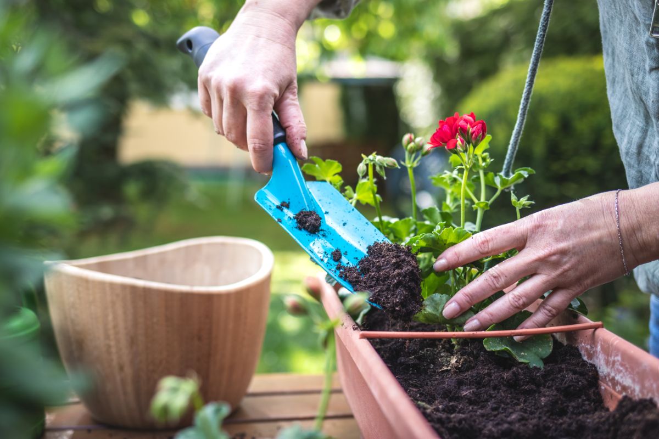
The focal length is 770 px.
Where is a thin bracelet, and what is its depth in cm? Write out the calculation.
Position in the image: (620, 234)
Opposite edges: (615, 191), (625, 275)
Apparent size = √((625 - 615)² + (275 - 191)²) = 85 px
True size ≈ 6.2 cm
Distance from the camera = focal length × true size / apparent size = 770 × 6.2 / 85 = 56.2 cm
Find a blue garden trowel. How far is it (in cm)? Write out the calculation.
Position in the image: (301, 192)
Opposite edges: (186, 32), (352, 291)
Apparent size = √((352 - 186)² + (291 - 32)²) = 308 px
True size ≈ 27.5 cm
Distance from the camera = focal length × true size / apparent size = 770 × 27.5 / 308 = 68.8 cm
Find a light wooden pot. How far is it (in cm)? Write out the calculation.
Position in the image: (162, 321)
Opposite edges: (57, 345), (269, 296)
Apparent size = √((269 - 57)² + (345 - 296)²) = 218 px
True size ≈ 19.4 cm
Distance from the camera = focal length × true size / apparent size = 770 × 19.4 / 218 = 68.5 cm
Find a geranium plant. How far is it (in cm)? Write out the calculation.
Position in the image: (448, 221)
Opposite edges: (403, 136), (531, 365)
Apparent size = √((531 - 403)² + (365 - 136)²) = 262 px
True size ≈ 22.2 cm
Distance from the camera = focal length × true size / apparent size = 770 × 22.2 / 262 = 65.2 cm
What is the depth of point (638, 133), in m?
0.65
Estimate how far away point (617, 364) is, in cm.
55.3
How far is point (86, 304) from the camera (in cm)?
67.9
